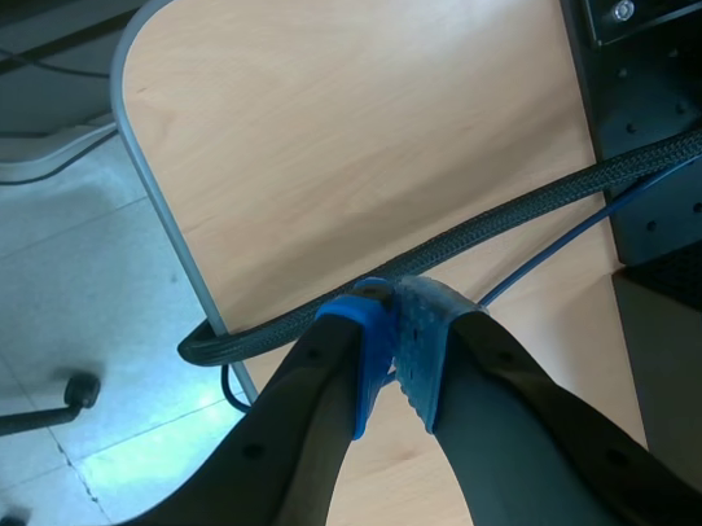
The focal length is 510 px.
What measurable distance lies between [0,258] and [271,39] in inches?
35.34

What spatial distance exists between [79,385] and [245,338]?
837 millimetres

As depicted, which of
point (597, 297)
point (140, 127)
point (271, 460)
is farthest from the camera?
point (597, 297)

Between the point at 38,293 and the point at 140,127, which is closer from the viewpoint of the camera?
the point at 140,127

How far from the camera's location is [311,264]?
290 mm

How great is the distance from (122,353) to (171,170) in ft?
2.701

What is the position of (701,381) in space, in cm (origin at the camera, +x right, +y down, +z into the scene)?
(18.0, 6.1, 25.8)

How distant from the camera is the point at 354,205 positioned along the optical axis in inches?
11.25

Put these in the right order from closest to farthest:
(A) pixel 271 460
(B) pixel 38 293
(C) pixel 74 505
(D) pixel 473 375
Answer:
1. (A) pixel 271 460
2. (D) pixel 473 375
3. (B) pixel 38 293
4. (C) pixel 74 505

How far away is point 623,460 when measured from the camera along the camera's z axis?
2.65 inches

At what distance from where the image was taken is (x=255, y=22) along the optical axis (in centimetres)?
26.1

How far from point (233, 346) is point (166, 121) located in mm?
125

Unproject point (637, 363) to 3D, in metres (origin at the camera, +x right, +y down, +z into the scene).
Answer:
(0.180, 0.063, 0.315)

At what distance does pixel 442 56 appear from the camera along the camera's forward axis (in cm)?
27.4

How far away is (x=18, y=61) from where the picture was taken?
1.557ft

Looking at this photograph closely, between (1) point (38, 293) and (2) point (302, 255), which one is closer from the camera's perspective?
(2) point (302, 255)

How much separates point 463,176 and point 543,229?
0.192 feet

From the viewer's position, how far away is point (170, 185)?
0.895ft

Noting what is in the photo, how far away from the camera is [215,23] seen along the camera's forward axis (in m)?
0.259

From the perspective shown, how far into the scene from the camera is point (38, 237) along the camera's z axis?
0.921m

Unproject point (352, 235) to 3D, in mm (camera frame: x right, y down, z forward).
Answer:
(1, -16, 289)

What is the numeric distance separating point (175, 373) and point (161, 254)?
24.2 cm

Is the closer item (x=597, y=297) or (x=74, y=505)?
(x=597, y=297)
